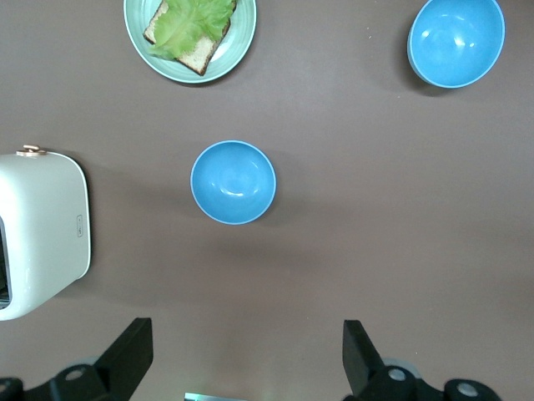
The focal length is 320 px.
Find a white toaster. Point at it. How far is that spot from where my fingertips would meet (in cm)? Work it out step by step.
Where the fingertips would meet: pixel (249, 326), depth: about 16.4 cm
White toaster: pixel (45, 246), depth: about 46.2 cm
Forward = object depth - fingertip depth = 46.2 - 16.4 = 29.8 cm
Right of the fingertips: about -31.3 cm
Down from the fingertips: about -0.1 cm
Total distance = sqrt(forward^2 + right^2 + down^2) = sqrt(29.8^2 + (-31.3)^2 + (-0.1)^2) = 43.2 cm
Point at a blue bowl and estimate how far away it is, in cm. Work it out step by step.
Location: (232, 175)
Edge pixels: (190, 182), (275, 182)
Apparent span = 275 - 190 = 85 px
Physical span: about 13.6 cm
Distance from the camera = focal length * physical span / apparent span = 320 * 13.6 / 85 = 51.2 cm
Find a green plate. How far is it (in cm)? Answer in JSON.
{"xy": [244, 27], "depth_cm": 50.2}
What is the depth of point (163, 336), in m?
0.637
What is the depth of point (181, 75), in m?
0.513
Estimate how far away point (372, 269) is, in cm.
59.7
